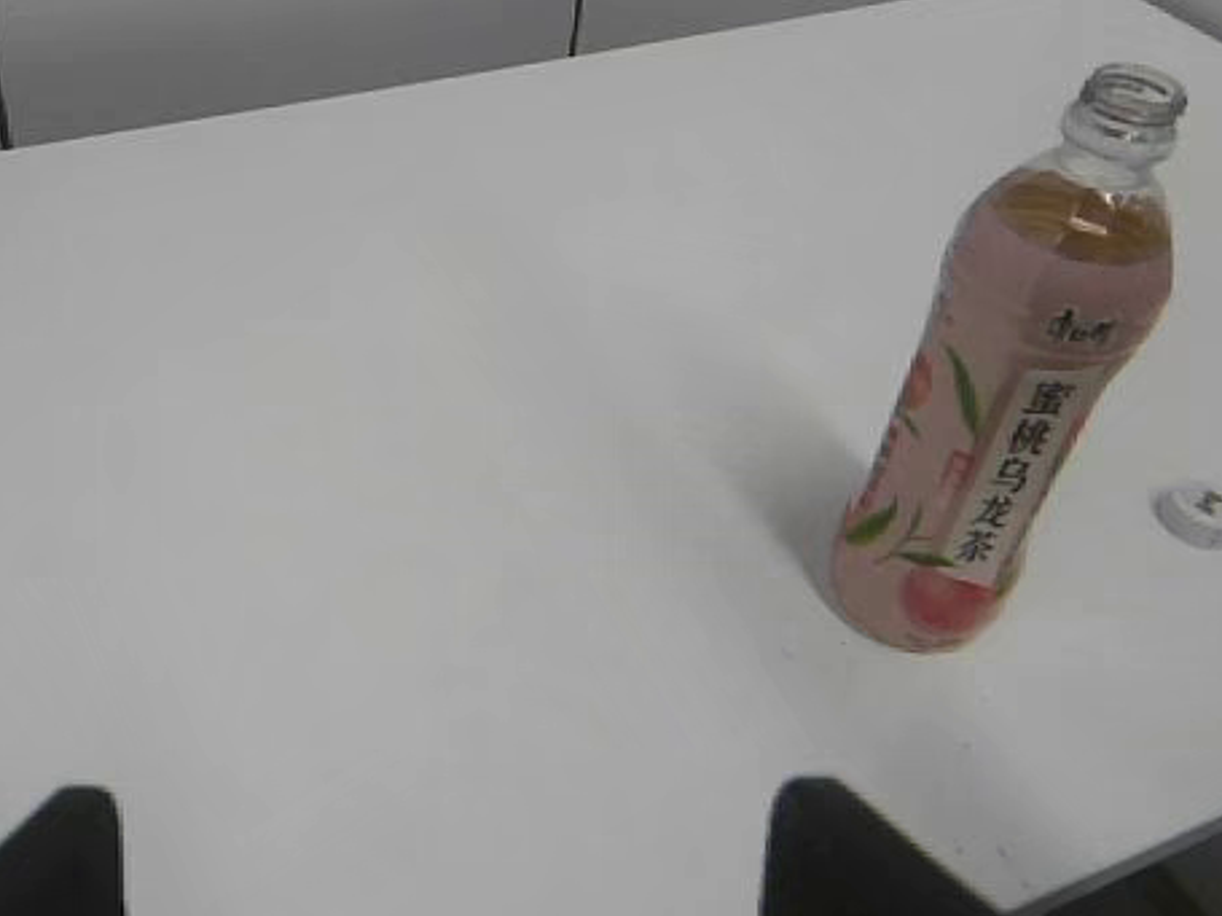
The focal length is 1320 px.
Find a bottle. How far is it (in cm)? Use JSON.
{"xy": [1056, 267], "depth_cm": 34.6}
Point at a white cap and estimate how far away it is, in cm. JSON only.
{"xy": [1196, 509], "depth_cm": 49.6}
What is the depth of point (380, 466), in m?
0.51
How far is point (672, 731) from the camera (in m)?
0.43
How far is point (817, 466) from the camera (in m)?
0.52
